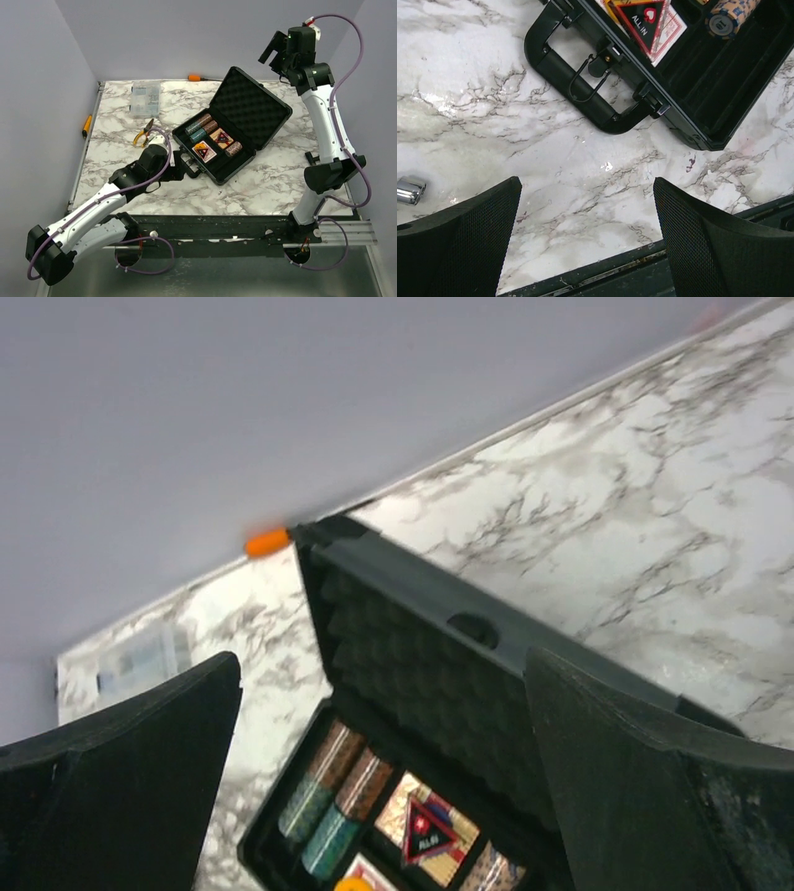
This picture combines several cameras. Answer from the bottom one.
How far is the foam lid at pixel (422,668) laterally from where the fingertips are? (Unit: millimeters) No need to be exact. Right 24 millimeters
Advance the TCP 300 millimeters along its approach direction: would it remain short of the foam lid at pixel (422,668)? Write 1 for yes and 0 for no. 0
